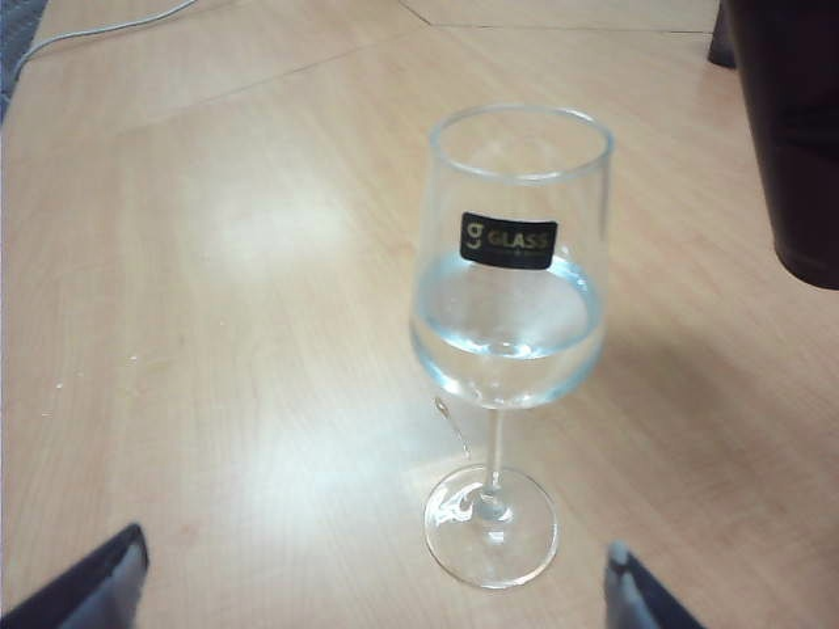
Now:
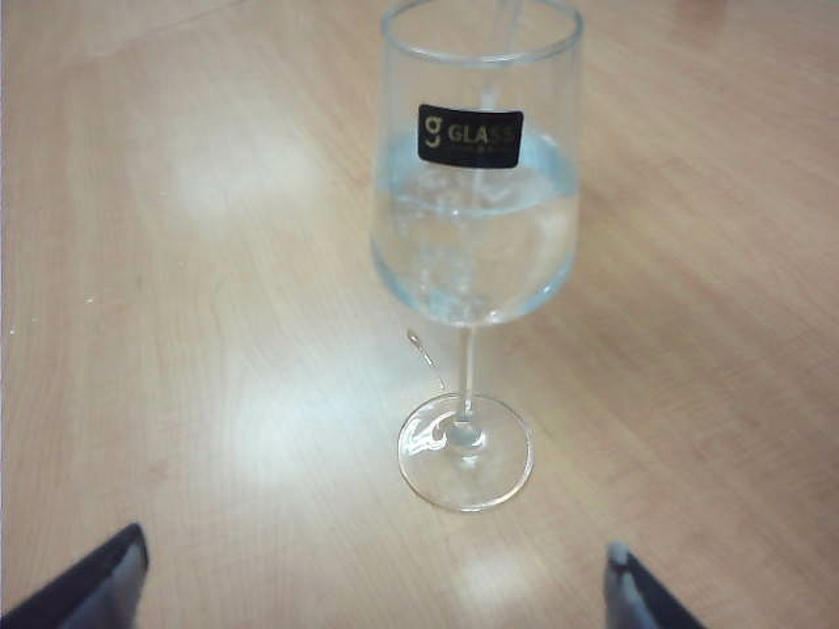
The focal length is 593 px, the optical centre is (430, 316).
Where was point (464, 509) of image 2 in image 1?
[489, 586]
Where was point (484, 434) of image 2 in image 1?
[510, 508]
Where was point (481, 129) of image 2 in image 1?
[519, 235]
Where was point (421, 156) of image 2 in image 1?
[463, 256]
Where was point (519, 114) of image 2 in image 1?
[553, 224]
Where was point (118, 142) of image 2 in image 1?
[167, 205]
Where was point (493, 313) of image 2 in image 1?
[522, 399]
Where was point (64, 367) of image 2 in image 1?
[107, 423]
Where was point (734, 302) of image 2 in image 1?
[761, 381]
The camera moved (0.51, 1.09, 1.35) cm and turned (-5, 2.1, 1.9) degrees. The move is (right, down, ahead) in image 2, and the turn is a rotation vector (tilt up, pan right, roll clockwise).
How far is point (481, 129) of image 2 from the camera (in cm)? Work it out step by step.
In image 1: (519, 235)
Lens distortion: small
With the camera's turn undone = (519, 235) rotated by (5, -2.1, -1.9) degrees = (495, 179)
Shift in y = 179 - 129 = 50 px
Pixels from centre = 179 - 316 = -137 px
Depth = (focal length · move down - pixels from centre · move ahead) / shift = (593 · 1.09 - (-137) · 1.35) / 50 = (646.37 - (-184.95)) / 50 = 831.32 / 50 = 16.6 cm
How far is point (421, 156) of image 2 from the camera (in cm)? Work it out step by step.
In image 1: (463, 256)
Lens distortion: small
With the camera's turn undone = (463, 256) rotated by (5, -2.1, -1.9) degrees = (439, 203)
Shift in y = 203 - 156 = 47 px
Pixels from centre = 203 - 316 = -113 px
Depth = (focal length · move down - pixels from centre · move ahead) / shift = (593 · 1.09 - (-113) · 1.35) / 47 = (646.37 - (-152.55)) / 47 = 798.92 / 47 = 17.0 cm
